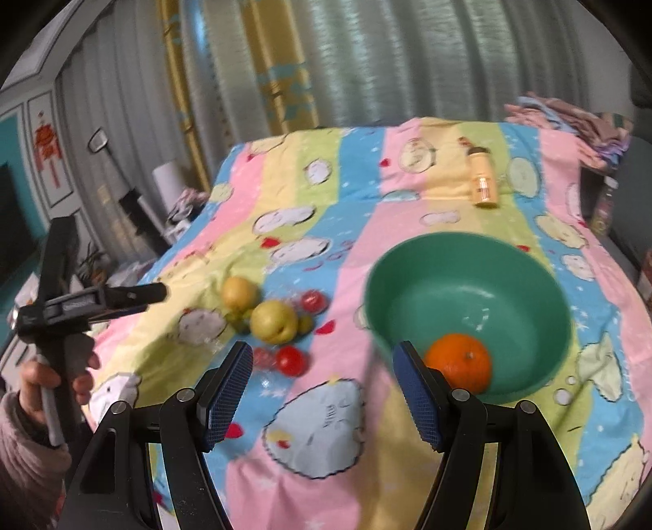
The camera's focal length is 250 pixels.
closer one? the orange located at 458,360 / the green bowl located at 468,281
orange

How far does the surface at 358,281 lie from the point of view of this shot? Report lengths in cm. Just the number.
33.8

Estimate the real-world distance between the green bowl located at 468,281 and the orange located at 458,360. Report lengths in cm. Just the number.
14.3

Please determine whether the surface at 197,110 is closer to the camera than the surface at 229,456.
no

